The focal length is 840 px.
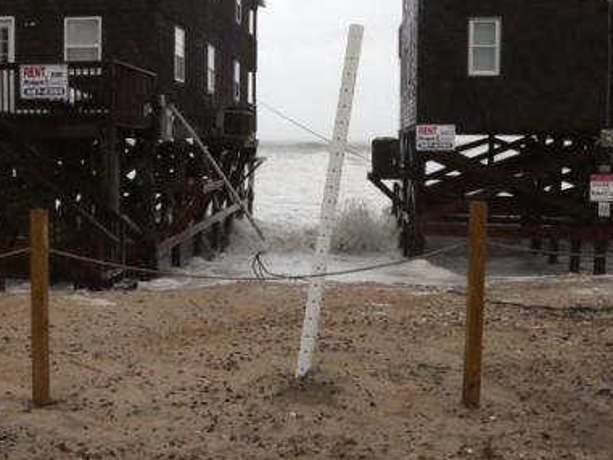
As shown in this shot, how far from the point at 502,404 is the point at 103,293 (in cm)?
875

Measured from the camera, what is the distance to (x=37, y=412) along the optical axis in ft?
22.1

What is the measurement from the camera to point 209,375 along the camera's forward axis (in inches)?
308

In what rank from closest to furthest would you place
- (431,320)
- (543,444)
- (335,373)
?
(543,444)
(335,373)
(431,320)

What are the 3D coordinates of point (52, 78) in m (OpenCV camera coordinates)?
(-4.67, -2.79, 15.40)

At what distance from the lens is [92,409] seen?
22.4ft

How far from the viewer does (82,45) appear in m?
20.2

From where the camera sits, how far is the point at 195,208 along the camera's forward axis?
19581mm

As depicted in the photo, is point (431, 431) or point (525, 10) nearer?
point (431, 431)

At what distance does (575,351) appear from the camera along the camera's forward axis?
8792mm

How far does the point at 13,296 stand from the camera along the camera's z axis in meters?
13.7

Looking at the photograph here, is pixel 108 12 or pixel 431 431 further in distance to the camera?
pixel 108 12

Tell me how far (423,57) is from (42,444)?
52.3ft

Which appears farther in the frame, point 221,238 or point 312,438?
point 221,238

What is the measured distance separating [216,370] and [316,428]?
1849mm

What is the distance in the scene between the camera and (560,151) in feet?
68.0

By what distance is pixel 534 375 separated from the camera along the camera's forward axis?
7840 mm

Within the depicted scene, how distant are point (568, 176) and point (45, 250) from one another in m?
16.9

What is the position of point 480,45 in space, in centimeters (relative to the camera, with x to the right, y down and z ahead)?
(414, -439, 1994)

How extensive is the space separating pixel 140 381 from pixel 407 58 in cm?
2116

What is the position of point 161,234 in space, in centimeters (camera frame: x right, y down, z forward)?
(-311, 8, 1812)

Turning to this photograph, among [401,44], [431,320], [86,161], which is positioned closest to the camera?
[431,320]

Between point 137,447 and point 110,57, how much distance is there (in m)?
15.4
